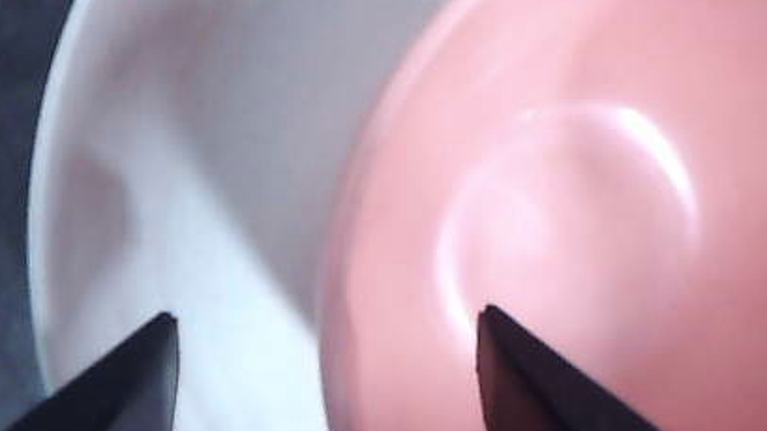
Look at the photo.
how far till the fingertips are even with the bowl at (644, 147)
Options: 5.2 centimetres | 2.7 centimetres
5.2 centimetres
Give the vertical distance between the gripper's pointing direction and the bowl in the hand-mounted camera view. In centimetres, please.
Up by 0.9 centimetres.
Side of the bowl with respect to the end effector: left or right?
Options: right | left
right
